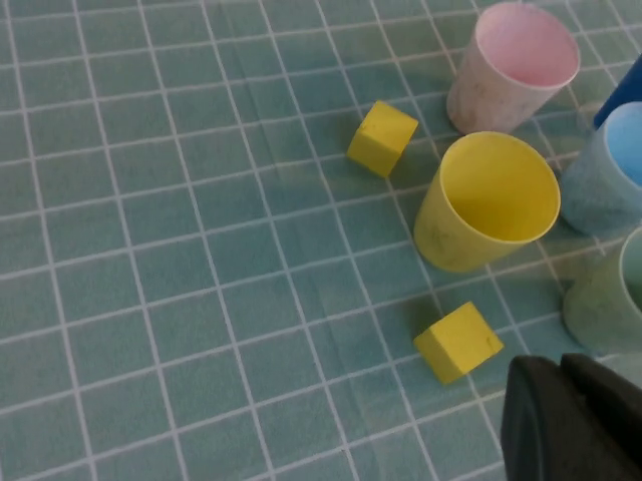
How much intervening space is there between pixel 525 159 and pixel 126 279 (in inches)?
10.66

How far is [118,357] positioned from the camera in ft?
1.243

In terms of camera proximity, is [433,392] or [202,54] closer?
[433,392]

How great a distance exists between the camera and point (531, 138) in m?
0.514

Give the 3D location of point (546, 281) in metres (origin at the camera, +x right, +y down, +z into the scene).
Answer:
(0.165, 0.024, 0.454)

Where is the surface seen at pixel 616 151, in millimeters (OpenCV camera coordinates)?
(221, -73, 464)

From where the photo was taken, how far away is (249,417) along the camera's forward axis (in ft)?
1.238

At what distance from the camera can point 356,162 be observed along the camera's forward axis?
47.1cm

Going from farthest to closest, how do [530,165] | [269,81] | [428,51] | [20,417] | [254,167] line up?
[428,51] > [269,81] > [254,167] > [530,165] > [20,417]

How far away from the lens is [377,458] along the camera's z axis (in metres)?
0.380

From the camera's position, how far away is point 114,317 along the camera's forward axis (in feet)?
1.275

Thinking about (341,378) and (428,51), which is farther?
(428,51)

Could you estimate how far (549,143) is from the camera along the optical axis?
0.515m

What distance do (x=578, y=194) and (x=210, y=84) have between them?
291 mm

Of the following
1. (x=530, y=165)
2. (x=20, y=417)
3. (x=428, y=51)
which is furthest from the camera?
(x=428, y=51)

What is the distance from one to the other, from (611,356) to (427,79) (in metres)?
0.264

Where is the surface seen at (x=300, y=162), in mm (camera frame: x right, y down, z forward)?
(-17, -65, 463)

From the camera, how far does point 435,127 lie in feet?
1.643

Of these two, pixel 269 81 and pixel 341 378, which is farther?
pixel 269 81

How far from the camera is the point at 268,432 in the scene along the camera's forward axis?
376mm

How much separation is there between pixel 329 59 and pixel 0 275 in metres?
0.300

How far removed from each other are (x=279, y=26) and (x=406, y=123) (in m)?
0.156

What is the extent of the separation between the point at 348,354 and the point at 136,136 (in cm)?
22.0
